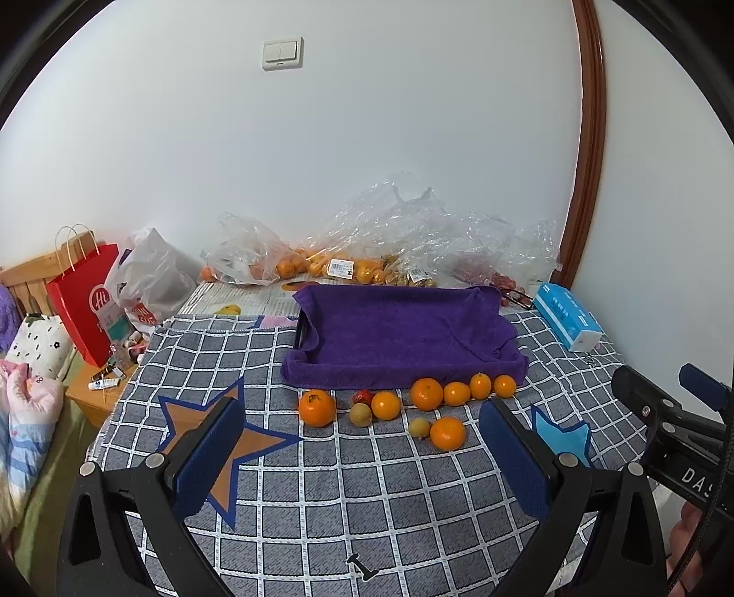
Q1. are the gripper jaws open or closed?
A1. open

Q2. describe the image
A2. A robot gripper faces a table with a grid-and-star patterned cloth, holding a purple towel, a row of oranges and other small fruit, and plastic bags of fruit along the wall.

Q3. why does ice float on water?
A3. Ice is less dense than liquid water because water expands as it freezes.

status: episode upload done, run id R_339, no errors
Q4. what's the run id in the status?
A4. R_339

Q5. Guess how far the bigger orange at pixel (317, 408) is from the lens. Give it in centimetres.
A5. Roughly 29 centimetres

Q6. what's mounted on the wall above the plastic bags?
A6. a white light switch

